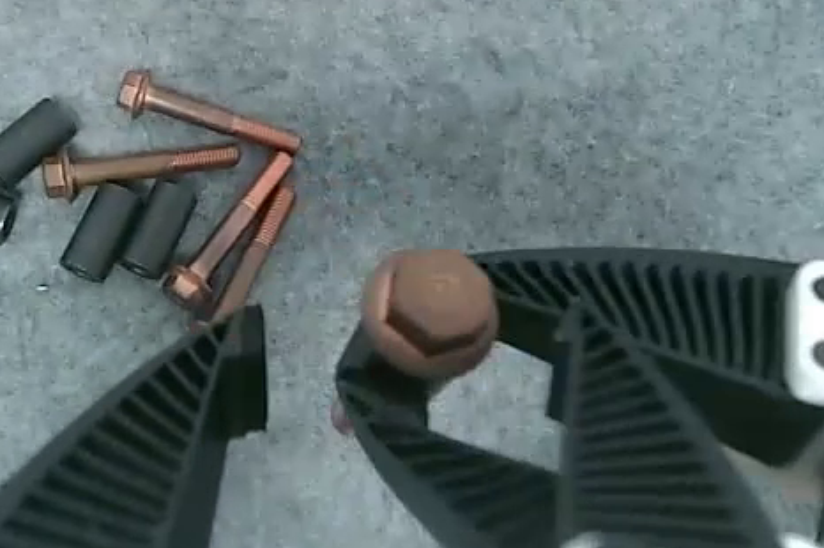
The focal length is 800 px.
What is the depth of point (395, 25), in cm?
35.4
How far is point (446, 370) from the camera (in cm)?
11.8
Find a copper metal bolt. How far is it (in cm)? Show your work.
Pixel: (186, 281)
Edges: (178, 303), (256, 177)
Size in the image = √((256 − 178)² + (303 − 177)²) = 148 px
Actual size ≈ 5.7 cm
Depth = focal length × actual size ÷ size in the image = 800 × 5.7 ÷ 148 = 30.8 cm
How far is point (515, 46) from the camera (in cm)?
36.7
